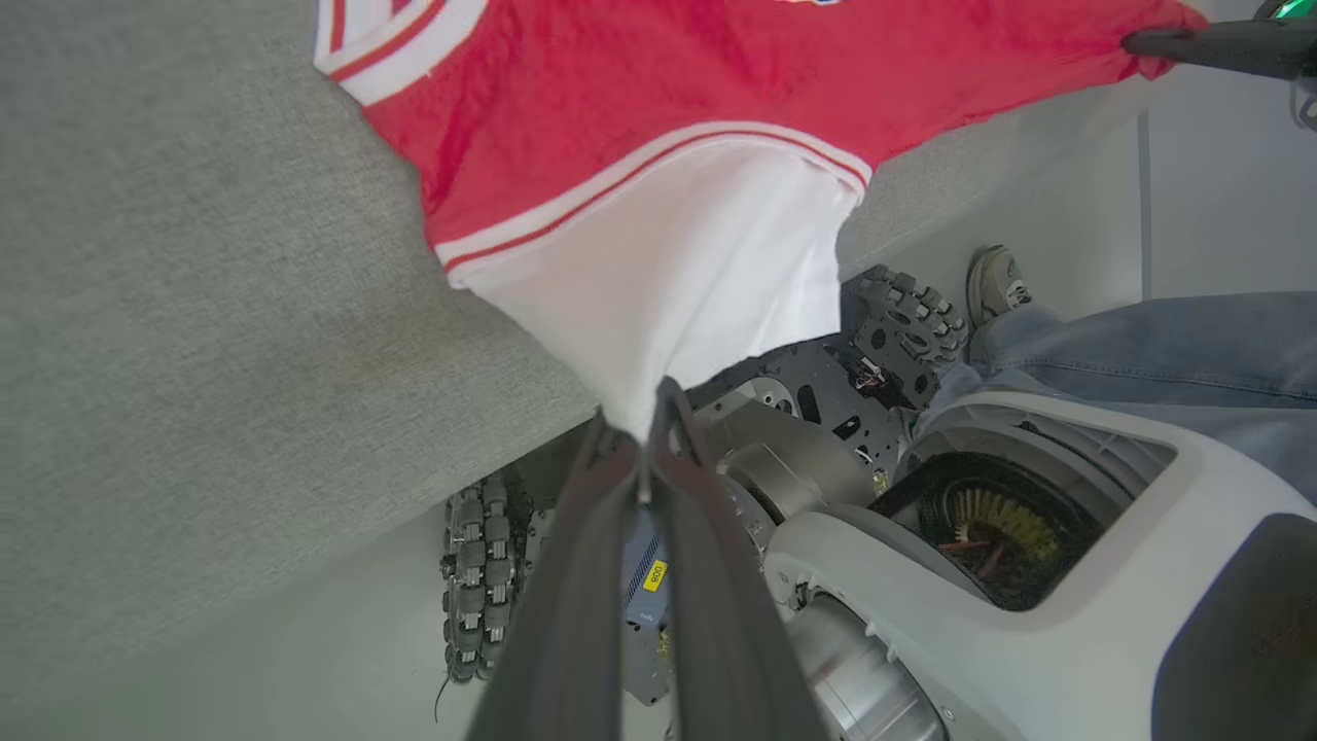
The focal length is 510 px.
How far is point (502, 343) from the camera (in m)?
0.21
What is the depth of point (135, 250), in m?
0.15
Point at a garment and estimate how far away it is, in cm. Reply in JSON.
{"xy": [1200, 363], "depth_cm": 64.2}
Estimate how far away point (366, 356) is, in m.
0.19
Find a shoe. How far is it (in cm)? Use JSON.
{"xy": [994, 286], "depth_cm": 83.6}
